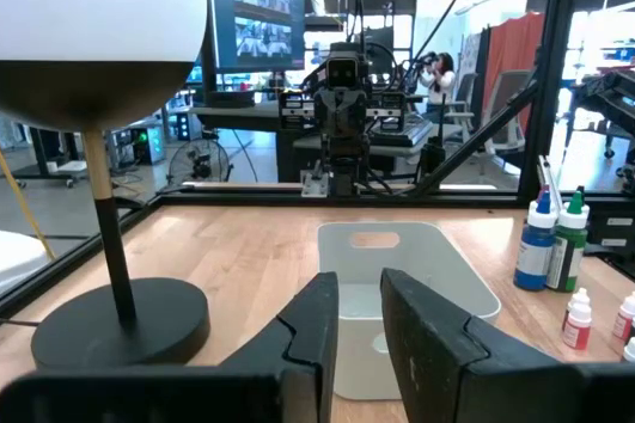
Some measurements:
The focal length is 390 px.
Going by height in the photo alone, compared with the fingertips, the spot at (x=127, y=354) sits lower.
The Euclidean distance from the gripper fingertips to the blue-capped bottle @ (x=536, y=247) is 39.2 centimetres.
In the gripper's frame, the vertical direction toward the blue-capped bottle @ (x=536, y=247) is down.
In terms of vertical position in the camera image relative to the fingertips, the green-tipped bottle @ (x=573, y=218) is further up.
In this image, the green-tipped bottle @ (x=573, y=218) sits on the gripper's right.
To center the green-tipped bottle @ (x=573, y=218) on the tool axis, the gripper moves 26.7 centimetres to the right and 9.5 centimetres down.
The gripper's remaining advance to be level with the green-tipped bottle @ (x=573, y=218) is 29.9 centimetres.
